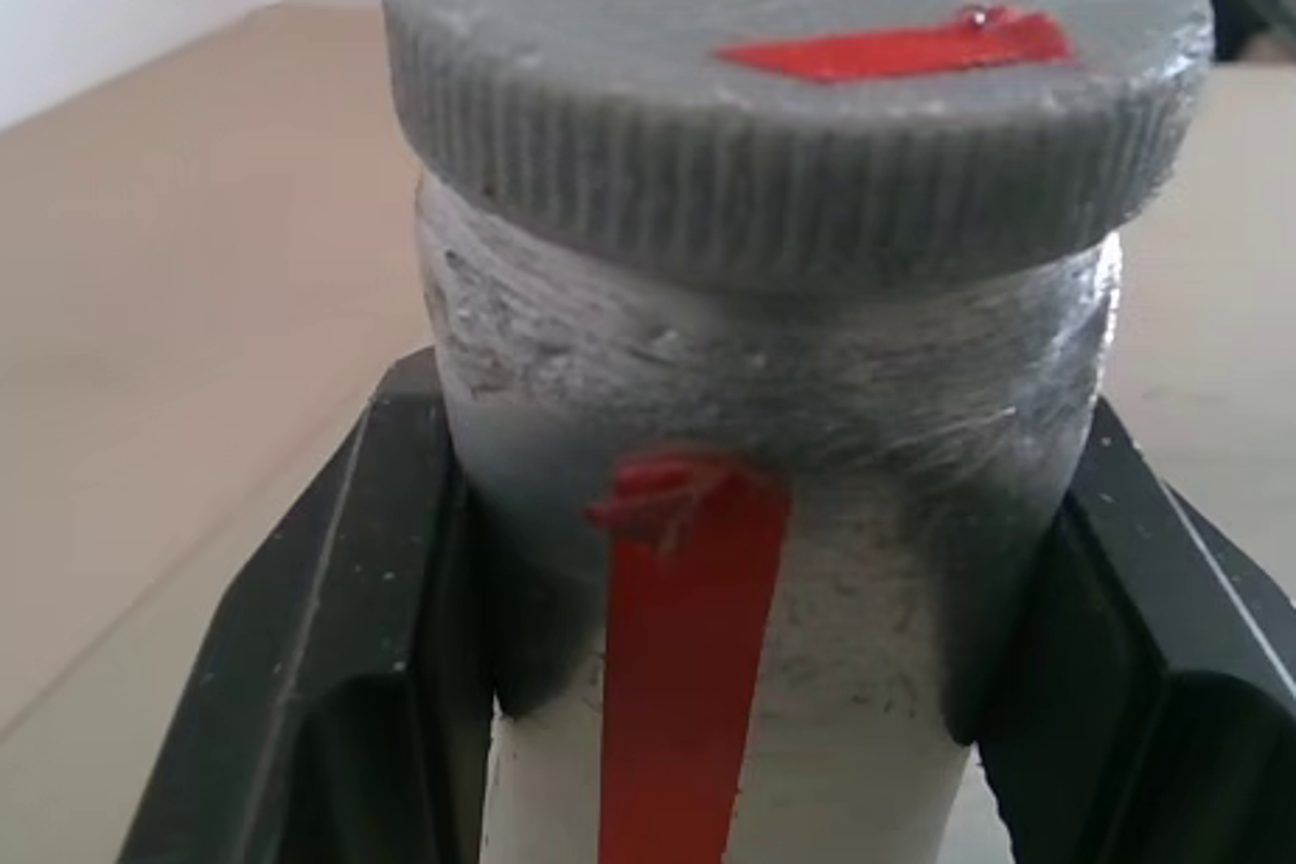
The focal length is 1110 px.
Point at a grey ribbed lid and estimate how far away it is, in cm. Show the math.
Position in the image: (562, 4)
Edges: (394, 64), (1204, 64)
Span in pixels = 1204 - 394 = 810 px
True span: about 4.2 cm
Distance = focal length * true span / span in pixels = 1110 * 4.2 / 810 = 5.8 cm
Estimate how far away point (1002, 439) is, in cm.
6.1
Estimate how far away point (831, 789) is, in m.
0.073
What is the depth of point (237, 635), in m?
0.062
